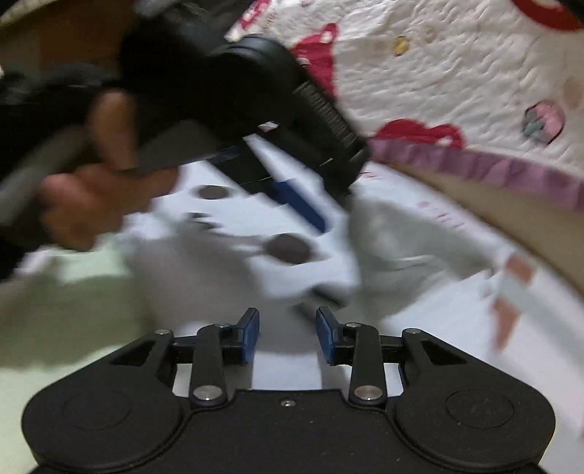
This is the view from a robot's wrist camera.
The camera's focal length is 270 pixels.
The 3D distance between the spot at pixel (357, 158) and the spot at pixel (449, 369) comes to 8.5 centimetres.
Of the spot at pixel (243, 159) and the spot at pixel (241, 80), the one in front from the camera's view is the spot at pixel (241, 80).
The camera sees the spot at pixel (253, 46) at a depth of 7.2 centimetres.
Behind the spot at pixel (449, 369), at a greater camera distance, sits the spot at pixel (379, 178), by 34.0 centimetres.
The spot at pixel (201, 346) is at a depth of 7.9 centimetres.
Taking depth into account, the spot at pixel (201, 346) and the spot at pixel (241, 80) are 8.8 centimetres apart.
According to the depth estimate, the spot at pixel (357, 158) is 10.4 centimetres from the camera.
